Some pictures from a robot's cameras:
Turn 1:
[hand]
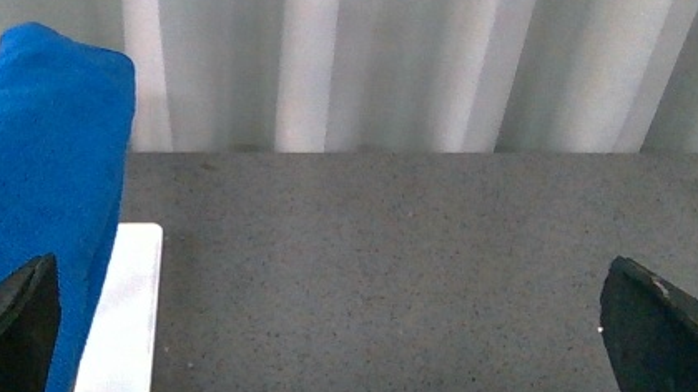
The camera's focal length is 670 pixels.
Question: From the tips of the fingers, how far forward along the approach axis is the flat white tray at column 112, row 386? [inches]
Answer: 8.1 inches.

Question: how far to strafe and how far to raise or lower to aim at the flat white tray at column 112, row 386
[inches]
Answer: Left 4.1 inches / down 10.6 inches.

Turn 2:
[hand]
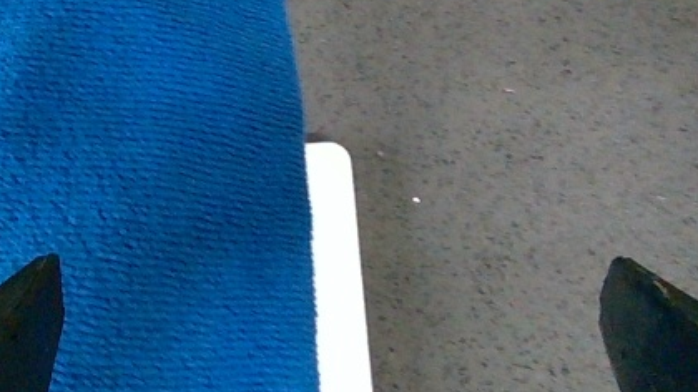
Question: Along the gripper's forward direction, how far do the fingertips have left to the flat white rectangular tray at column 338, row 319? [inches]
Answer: 5.4 inches.

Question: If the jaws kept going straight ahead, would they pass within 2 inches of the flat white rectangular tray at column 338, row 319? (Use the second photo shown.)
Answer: No.

